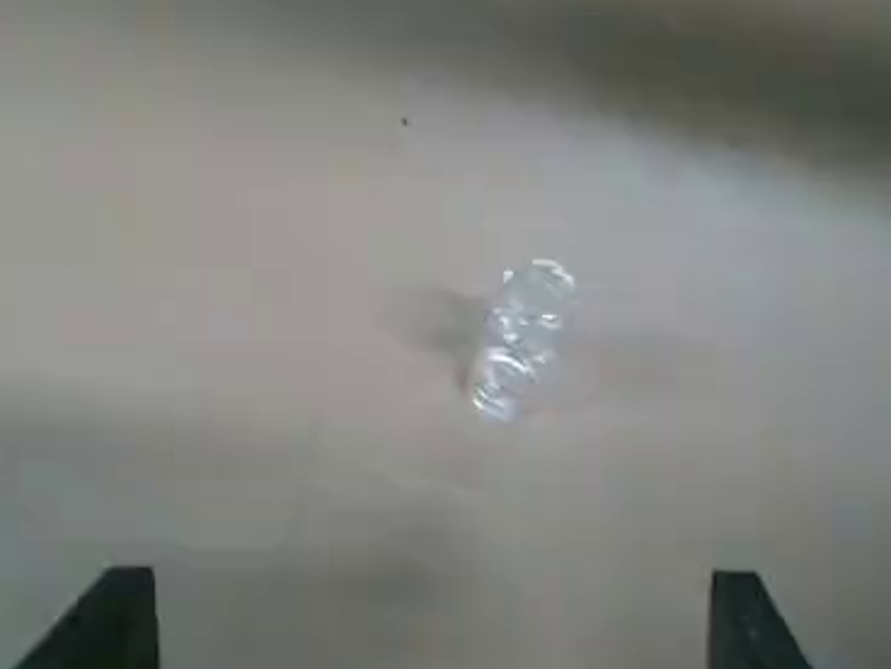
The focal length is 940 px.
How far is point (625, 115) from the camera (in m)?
0.434
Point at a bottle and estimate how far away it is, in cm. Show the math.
Location: (529, 309)
Endpoints: (485, 329), (557, 350)
Size in the image = sqrt((557 - 485)**2 + (350 - 329)**2) = 75 px
True size ~ 2.9 cm
Depth = focal length * true size / size in the image = 940 * 2.9 / 75 = 36.3 cm
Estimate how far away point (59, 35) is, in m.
0.404
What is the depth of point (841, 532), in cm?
35.0
